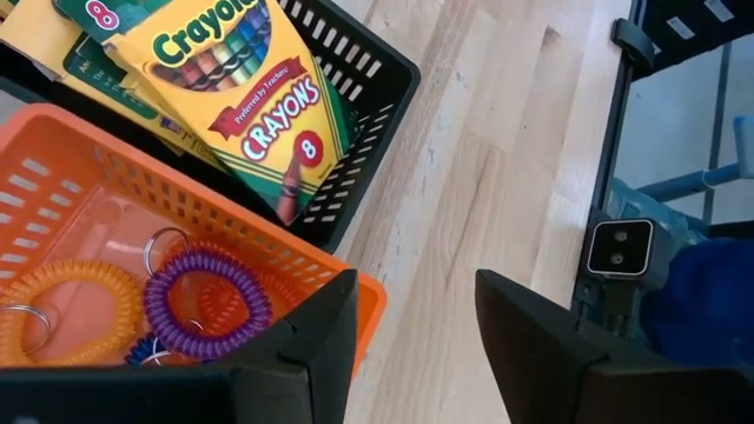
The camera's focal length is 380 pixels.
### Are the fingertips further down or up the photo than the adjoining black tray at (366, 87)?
Down.

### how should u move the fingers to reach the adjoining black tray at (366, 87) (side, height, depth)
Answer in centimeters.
Left 1.8 cm, up 5.0 cm and forward 12.9 cm.

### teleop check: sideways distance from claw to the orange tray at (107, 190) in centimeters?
Left 14.0 cm.

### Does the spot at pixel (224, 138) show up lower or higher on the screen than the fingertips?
Higher.

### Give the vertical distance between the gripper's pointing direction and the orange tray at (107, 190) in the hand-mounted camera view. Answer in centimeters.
Up 0.5 cm.

